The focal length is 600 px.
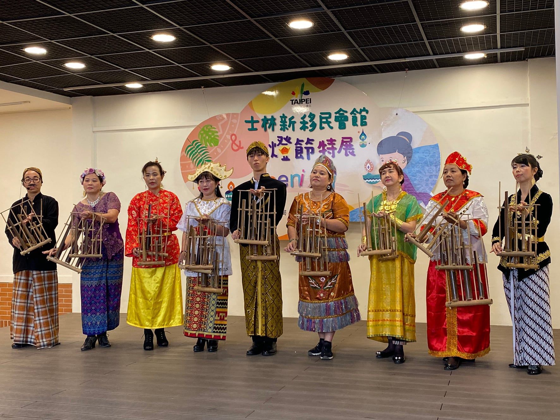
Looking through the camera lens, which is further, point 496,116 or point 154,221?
point 496,116

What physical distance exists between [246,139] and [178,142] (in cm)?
95

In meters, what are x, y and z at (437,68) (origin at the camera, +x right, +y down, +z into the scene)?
(1.72, -1.54, 6.56)

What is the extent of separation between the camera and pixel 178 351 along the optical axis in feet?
17.1

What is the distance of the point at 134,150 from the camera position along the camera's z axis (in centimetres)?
773

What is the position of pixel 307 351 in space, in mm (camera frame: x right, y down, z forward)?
(236, 1210, 5160)

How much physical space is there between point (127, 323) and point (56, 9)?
8.96 feet

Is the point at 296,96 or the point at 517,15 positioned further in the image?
the point at 296,96

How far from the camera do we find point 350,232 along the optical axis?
6.82 m

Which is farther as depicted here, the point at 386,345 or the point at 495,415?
the point at 386,345

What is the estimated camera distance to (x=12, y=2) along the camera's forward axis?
15.0 feet

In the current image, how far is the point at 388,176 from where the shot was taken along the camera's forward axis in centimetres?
467

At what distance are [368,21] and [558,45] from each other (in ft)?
10.9

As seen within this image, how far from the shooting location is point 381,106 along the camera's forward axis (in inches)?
265

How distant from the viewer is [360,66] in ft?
21.2

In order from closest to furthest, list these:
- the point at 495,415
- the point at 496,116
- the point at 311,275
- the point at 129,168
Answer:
the point at 495,415
the point at 311,275
the point at 496,116
the point at 129,168

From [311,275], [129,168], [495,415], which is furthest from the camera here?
[129,168]

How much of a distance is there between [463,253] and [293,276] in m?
3.06

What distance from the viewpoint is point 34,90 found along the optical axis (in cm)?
742

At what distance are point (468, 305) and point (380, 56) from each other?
2977 millimetres

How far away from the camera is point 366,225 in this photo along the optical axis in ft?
14.7

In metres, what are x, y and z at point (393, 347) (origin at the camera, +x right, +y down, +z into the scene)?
(0.91, 1.10, 4.85)

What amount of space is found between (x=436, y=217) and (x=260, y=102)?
3.42 m
